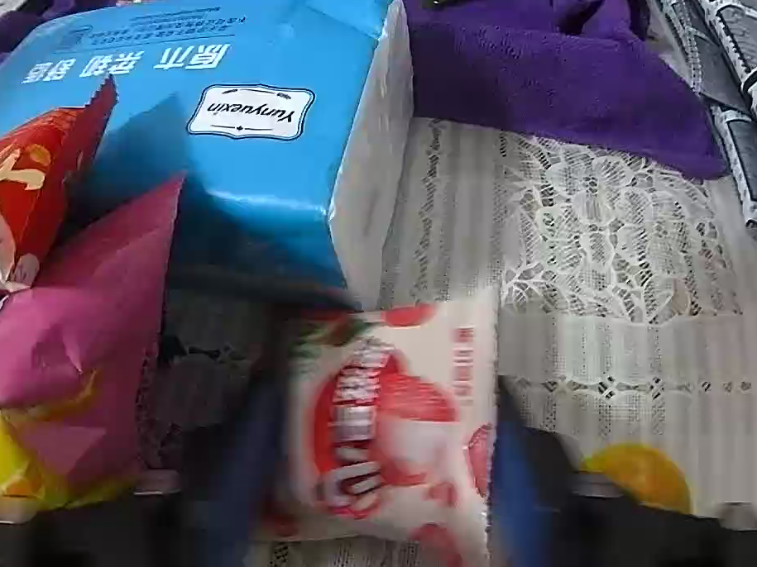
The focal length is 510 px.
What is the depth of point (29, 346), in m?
0.071
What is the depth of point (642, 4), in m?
0.165
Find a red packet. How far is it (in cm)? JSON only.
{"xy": [4, 199], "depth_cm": 7.3}
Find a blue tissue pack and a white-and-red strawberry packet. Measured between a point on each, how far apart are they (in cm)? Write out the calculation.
Blue tissue pack: at (219, 108), depth ≈ 10.8 cm
White-and-red strawberry packet: at (393, 422), depth ≈ 10.2 cm
Gap in the image plane ≈ 7.8 cm
Depth gap = 10.8 - 10.2 = 0.6 cm
Total distance = sqrt(gap in the image plane^2 + depth gap^2) = sqrt(7.8^2 + 0.6^2) = 7.8 cm
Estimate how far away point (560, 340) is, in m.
0.133
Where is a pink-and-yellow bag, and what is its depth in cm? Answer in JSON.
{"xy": [37, 397], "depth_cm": 7.2}
